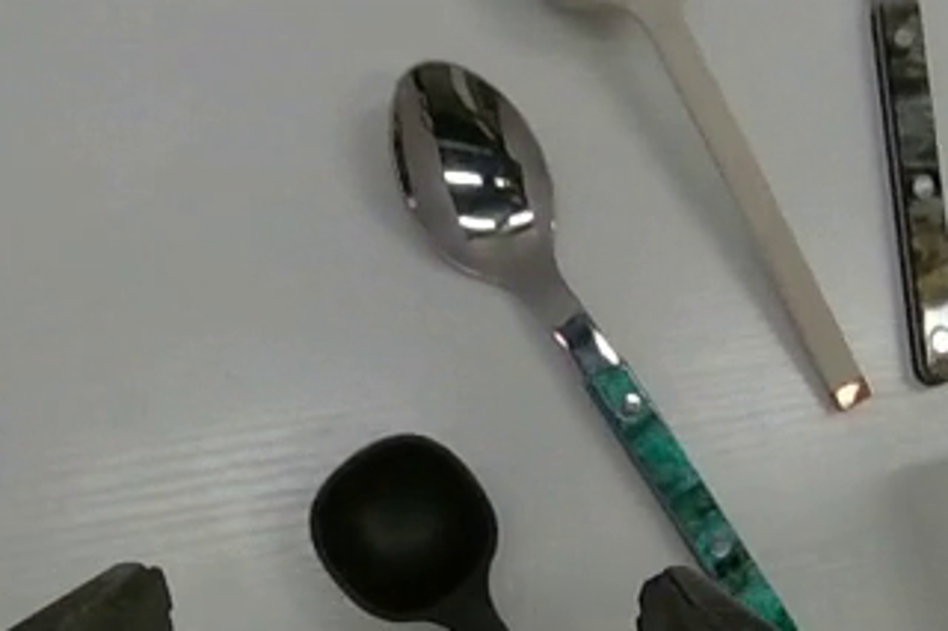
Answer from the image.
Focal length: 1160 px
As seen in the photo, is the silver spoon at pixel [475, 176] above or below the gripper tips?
above
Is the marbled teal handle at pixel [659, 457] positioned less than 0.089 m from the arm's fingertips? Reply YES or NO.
NO
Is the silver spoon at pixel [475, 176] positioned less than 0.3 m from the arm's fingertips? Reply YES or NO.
YES
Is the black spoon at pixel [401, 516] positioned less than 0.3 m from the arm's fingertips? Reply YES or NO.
YES
